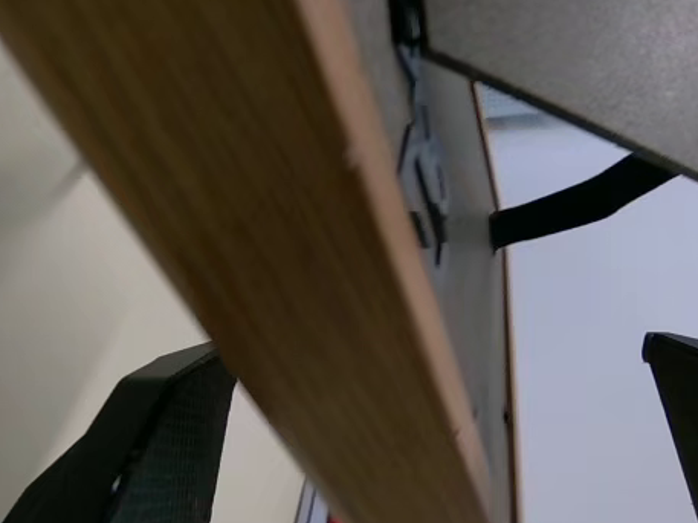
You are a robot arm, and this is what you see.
Tell me the distance between the camera and the spot at (x=411, y=404).
=> About 2.7 in
Are the camera and the spot at (x=119, y=494) separated by more than 4 in? Write 1 for yes and 0 for no.
=> 0
Is the spot at (x=335, y=395) in excess of 2 in from the lens? Write 1 for yes and 0 for no.
=> 1
is the spot at (x=388, y=335) closer than 1.5 in to the camera
Write 1 for yes and 0 for no.
=> 0
How far apart, point to point, are the spot at (x=119, y=494) and the spot at (x=184, y=435)?
=> About 0.6 in
Let me check the distance from the spot at (x=388, y=335) to the spot at (x=335, y=395).
=> About 0.4 in
Please verify whether the lens is less than 4.7 in from the spot at (x=184, y=435). Write 1 for yes and 0 for no.
=> 1
How far away from the viewer does the spot at (x=681, y=341) sit?
=> About 3.6 in
